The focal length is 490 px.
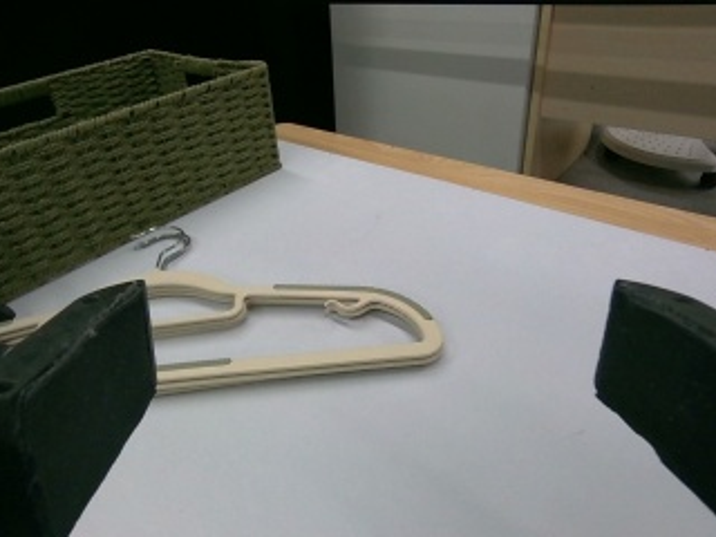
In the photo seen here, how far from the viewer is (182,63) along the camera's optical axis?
61.3 centimetres

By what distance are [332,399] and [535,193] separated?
0.327m

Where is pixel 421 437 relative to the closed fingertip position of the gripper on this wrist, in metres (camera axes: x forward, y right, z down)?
(0.155, 0.032, 0.086)

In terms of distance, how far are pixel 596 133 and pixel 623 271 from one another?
6.209 feet

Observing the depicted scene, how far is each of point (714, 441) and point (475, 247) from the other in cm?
34.7

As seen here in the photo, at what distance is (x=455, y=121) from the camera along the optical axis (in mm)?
1610

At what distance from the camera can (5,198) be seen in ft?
1.218

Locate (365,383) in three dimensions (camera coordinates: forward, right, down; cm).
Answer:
(30.1, 0.4, 7.1)

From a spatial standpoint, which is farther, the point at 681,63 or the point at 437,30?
the point at 437,30

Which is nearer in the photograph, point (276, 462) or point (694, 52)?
point (276, 462)

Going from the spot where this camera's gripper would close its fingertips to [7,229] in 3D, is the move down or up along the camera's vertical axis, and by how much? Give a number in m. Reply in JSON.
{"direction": "up", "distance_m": 0.039}

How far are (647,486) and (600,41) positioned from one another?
1.345m

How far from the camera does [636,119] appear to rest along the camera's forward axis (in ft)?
4.334

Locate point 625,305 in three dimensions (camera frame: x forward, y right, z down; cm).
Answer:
(8.8, 4.7, 0.7)

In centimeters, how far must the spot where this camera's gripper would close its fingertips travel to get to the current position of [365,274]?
28.3

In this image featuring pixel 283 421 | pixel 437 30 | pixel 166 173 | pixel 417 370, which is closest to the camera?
pixel 283 421

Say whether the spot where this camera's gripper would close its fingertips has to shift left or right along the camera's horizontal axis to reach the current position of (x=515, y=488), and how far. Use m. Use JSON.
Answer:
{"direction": "right", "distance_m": 0.074}

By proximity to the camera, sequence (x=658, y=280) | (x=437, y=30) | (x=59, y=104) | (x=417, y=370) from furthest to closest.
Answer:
(x=437, y=30) > (x=59, y=104) > (x=658, y=280) > (x=417, y=370)

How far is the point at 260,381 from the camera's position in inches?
12.07

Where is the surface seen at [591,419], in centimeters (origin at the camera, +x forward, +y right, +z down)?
(27.0, 12.6, 8.2)

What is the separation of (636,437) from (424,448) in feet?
0.360

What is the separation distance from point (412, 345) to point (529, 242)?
0.529ft

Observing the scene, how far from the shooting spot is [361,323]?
34.7 cm

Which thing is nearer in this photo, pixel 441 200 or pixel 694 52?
pixel 441 200

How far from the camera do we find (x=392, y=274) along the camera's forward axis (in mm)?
393

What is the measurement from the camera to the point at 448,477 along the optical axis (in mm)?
247

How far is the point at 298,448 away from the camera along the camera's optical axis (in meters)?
0.265
